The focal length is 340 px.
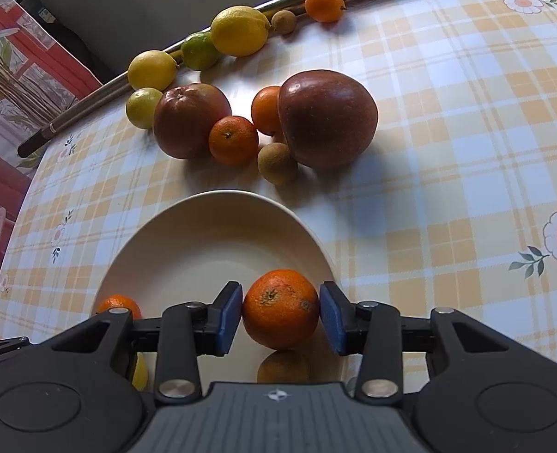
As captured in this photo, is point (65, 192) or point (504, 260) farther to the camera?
point (65, 192)

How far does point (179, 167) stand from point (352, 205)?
171 mm

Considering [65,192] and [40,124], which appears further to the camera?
[40,124]

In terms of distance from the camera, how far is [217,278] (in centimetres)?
22.7

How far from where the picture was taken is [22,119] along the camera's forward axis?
72.8 cm

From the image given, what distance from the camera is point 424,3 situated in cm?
25.8

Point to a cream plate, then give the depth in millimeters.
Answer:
(206, 241), 240 millimeters

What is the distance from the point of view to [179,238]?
246 millimetres

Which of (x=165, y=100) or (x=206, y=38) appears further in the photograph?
(x=206, y=38)

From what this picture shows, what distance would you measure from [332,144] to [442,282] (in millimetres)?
97

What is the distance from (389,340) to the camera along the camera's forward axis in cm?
7.9

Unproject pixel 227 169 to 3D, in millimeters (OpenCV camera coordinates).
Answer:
(-41, -46, 273)

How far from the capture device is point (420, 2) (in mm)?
262

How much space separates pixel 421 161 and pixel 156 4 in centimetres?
152.2

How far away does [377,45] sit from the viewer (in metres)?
0.260

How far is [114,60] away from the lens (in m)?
1.488

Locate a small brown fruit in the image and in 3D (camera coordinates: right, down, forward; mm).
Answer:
[283, 366], at (2, 64, 149)

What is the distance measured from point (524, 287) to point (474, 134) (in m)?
0.101

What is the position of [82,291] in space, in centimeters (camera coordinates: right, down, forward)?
(-19.2, 6.7, 29.6)
